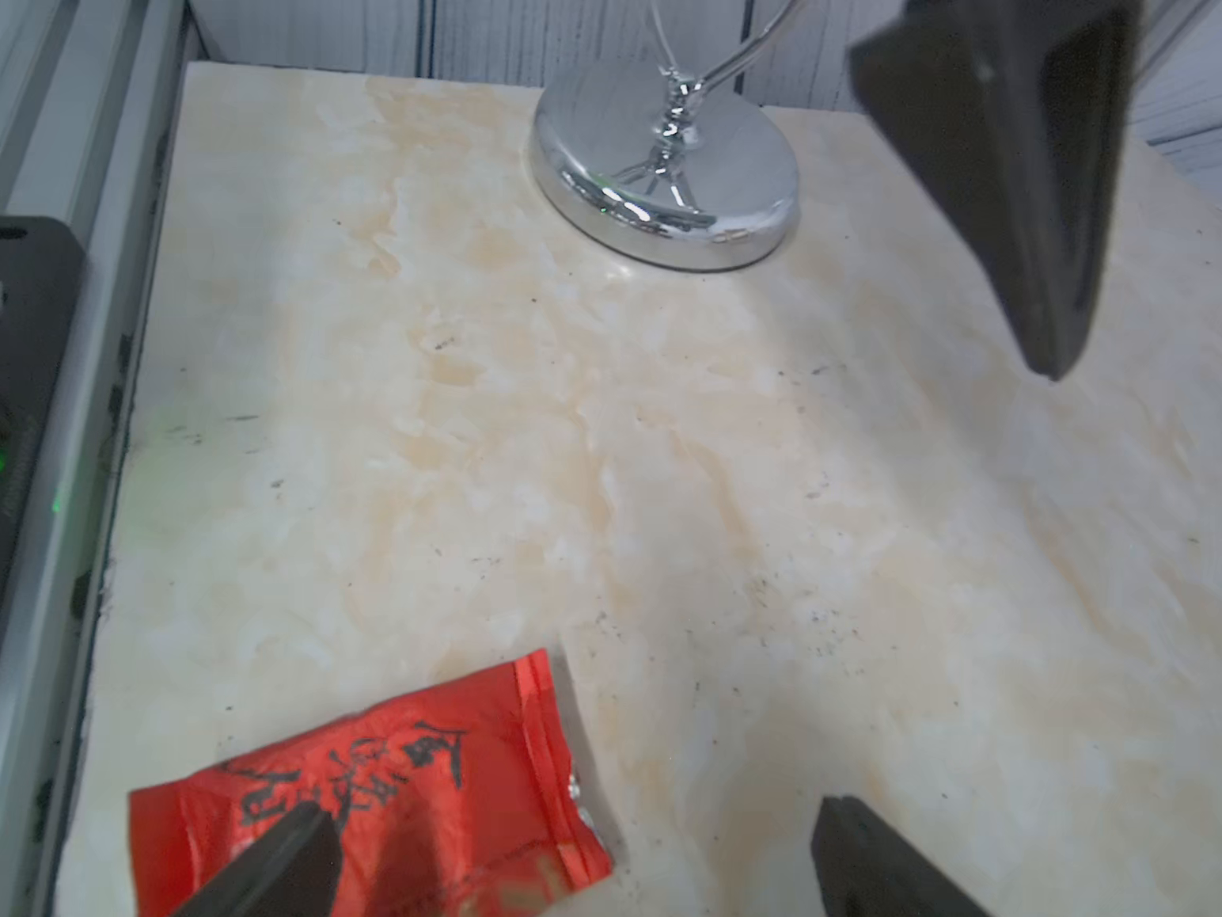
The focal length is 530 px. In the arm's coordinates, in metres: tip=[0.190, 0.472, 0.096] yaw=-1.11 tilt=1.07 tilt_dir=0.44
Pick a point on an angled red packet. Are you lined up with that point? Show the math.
Angled red packet: pixel (415, 896)
Where the gripper would land, going straight down: (575, 842)
Gap right in the picture ~ -0.041 m
Gap up in the picture ~ -0.013 m
Picture right, in the arm's axes = (cos(yaw), sin(yaw)) = (cos(-1.11), sin(-1.11)) = (0.445, -0.896)
Picture up, in the arm's axes = (-sin(yaw), cos(yaw)) = (0.896, 0.445)
Move = gap right * picture right + gap up * picture up = -0.041 * (0.445, -0.896) + (-0.013) * (0.896, 0.445) = (-0.030, 0.031) m
Goal = tip + move = (0.190, 0.472) + (-0.030, 0.031) = (0.160, 0.503) m
Length of the move = sqrt((-0.030)**2 + 0.031**2) = 0.043 m
Lined up (within 0.02 m)? 0.043 >= 0.02, so no
